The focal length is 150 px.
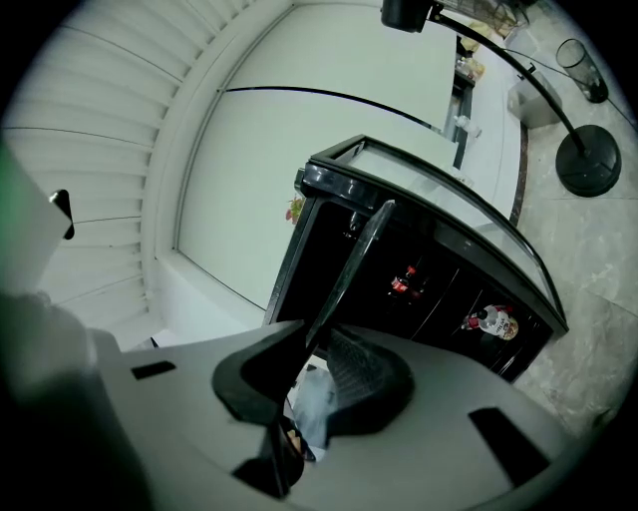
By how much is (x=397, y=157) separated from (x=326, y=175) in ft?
1.25

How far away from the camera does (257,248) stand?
1.09 m

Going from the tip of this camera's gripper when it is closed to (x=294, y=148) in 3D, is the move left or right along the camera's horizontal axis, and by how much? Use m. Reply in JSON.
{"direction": "left", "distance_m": 0.155}

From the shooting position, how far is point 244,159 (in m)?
0.98

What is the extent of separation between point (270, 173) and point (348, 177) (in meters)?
0.95

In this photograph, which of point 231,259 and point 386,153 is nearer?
point 386,153

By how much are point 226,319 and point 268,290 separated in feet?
1.42

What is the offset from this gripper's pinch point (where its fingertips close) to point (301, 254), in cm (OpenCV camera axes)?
(-2.8, -4.7, 19.5)

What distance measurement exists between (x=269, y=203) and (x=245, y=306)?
887 millimetres

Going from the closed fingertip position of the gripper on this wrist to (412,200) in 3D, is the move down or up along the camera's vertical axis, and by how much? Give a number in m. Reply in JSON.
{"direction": "up", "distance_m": 0.124}

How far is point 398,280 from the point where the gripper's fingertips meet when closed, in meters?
0.47

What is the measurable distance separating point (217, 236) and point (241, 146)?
772 mm

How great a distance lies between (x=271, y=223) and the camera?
3.349ft

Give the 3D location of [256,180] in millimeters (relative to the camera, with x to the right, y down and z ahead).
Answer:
(-450, -515, 987)

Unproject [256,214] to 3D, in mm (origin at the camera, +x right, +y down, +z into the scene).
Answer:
(-452, -271, 1034)

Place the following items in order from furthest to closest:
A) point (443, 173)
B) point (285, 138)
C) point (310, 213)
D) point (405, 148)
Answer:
point (285, 138), point (405, 148), point (443, 173), point (310, 213)

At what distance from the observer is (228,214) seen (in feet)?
3.59

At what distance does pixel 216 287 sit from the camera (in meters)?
1.22

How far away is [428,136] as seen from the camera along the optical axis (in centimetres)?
70.7

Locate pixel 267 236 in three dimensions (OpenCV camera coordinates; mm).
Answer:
(-368, -109, 1047)

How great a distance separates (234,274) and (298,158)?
1062 millimetres

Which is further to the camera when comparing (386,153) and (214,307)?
(214,307)

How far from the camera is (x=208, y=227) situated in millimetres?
1178

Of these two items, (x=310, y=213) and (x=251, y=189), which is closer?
(x=310, y=213)

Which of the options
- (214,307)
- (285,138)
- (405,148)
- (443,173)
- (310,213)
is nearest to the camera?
(310,213)

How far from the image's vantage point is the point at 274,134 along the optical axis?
2.942 ft

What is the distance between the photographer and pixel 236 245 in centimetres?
113.2
